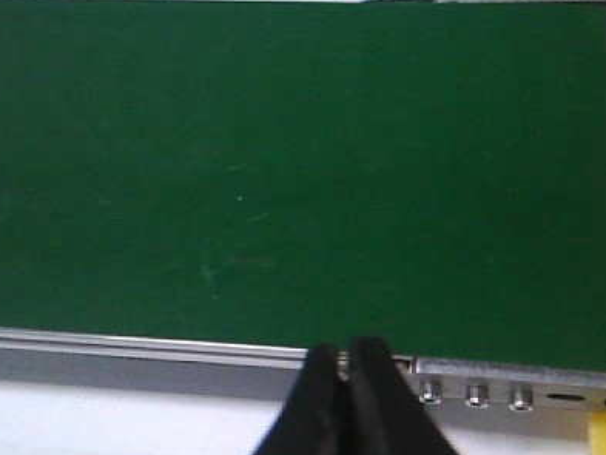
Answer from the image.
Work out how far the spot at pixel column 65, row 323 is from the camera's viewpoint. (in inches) roughly 10 inches
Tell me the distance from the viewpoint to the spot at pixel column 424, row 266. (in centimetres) roughly 25 centimetres
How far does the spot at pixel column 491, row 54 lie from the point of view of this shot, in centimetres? roughly 29 centimetres
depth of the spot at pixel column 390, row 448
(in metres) roughly 0.08 metres
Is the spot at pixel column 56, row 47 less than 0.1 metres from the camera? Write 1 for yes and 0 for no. 0
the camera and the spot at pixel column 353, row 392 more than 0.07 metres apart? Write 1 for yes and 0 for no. 1
